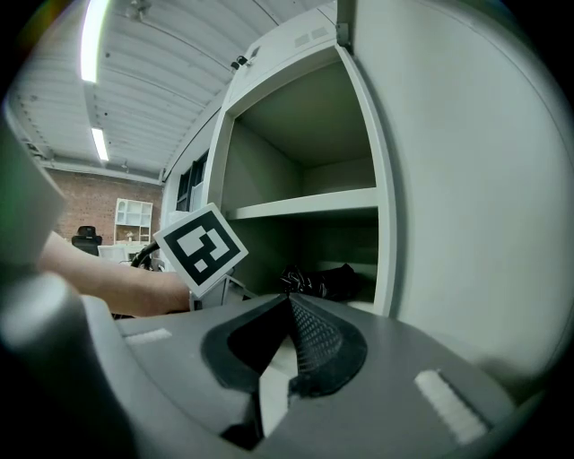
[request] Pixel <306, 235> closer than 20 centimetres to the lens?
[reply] no
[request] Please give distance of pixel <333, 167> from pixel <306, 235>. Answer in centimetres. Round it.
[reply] Best guess: 29 centimetres.
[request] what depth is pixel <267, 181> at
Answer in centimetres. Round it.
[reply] That's 37 centimetres.
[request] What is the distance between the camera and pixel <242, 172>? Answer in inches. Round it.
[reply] 12 inches.
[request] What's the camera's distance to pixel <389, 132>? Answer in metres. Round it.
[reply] 0.07 metres, roughly.
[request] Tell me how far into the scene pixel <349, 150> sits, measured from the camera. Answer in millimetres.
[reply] 377 millimetres from the camera.
